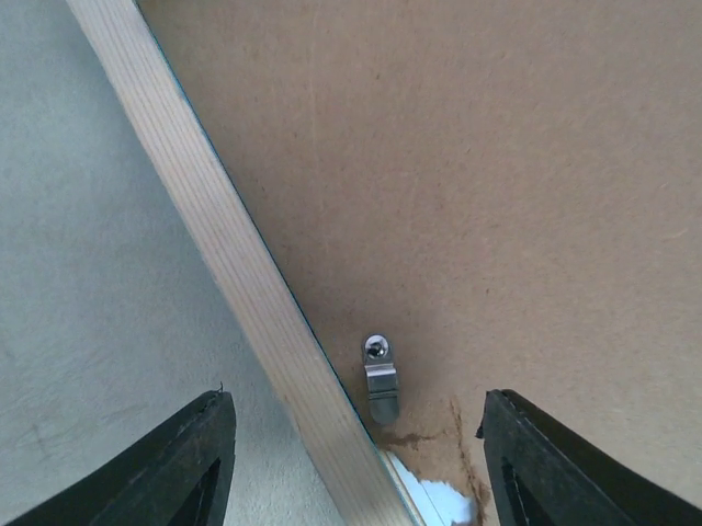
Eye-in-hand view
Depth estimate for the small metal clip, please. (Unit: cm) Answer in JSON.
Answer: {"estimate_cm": 11.6}
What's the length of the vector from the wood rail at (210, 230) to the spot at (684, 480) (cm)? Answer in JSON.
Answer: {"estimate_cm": 15.8}
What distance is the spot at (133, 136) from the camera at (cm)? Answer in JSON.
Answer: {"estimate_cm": 12.3}
